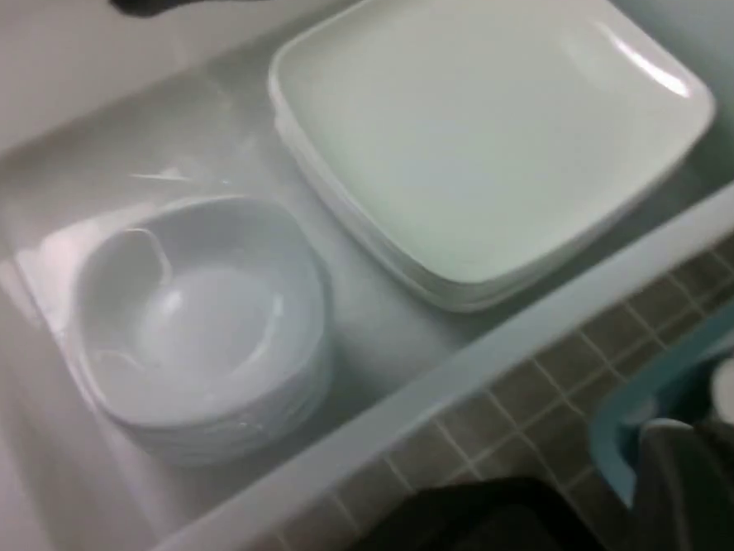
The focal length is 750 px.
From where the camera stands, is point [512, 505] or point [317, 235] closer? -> Point [512, 505].
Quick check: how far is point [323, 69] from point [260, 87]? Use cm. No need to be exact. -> 8 cm.
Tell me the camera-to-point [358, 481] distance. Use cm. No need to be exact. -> 46 cm.
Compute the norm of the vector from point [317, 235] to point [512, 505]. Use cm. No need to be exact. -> 22 cm.
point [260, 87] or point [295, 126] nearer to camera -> Point [295, 126].
